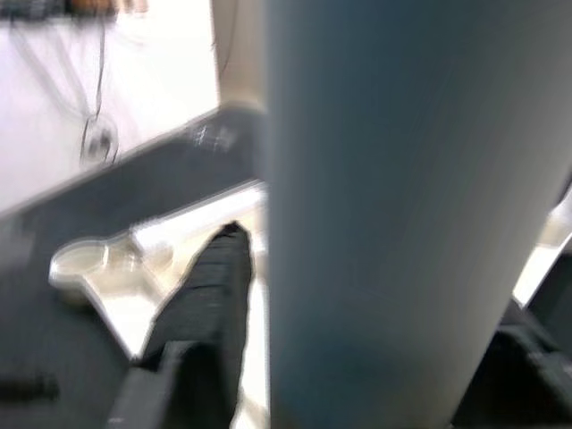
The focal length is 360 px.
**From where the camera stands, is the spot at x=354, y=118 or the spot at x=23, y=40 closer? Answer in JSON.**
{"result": "spot at x=354, y=118"}

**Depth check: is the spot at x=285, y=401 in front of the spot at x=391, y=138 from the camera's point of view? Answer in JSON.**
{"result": false}

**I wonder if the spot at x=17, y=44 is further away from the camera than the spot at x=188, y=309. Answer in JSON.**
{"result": true}

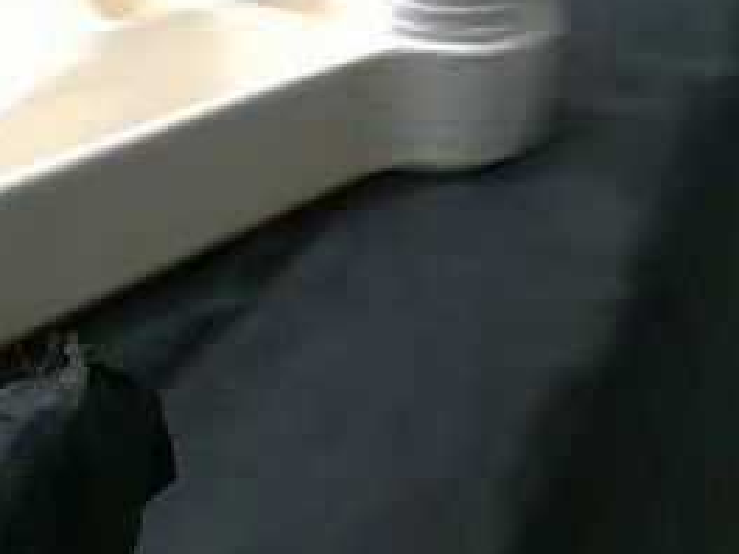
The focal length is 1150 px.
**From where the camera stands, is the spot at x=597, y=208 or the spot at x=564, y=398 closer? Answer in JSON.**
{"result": "spot at x=564, y=398"}

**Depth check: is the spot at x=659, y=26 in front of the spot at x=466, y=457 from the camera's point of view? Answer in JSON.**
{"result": false}

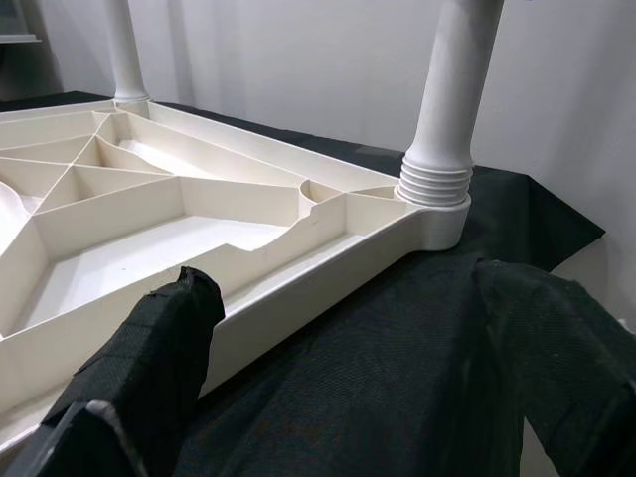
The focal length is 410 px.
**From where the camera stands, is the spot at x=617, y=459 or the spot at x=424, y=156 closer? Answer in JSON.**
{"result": "spot at x=617, y=459"}

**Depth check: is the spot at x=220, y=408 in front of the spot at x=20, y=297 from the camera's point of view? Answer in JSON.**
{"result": true}

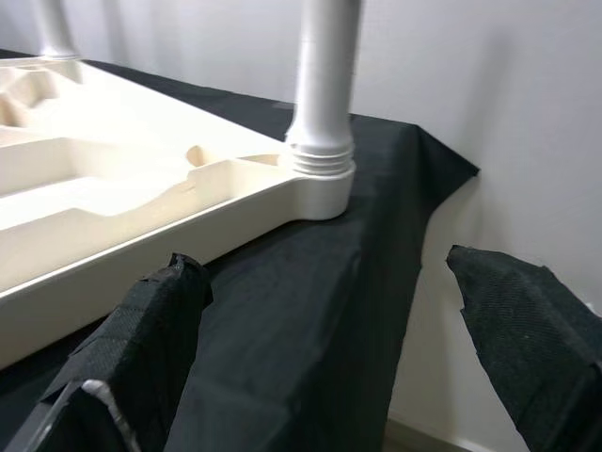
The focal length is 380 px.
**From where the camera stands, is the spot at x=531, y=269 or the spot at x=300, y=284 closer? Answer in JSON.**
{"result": "spot at x=531, y=269"}

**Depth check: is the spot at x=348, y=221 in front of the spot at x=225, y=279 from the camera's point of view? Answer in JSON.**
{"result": false}

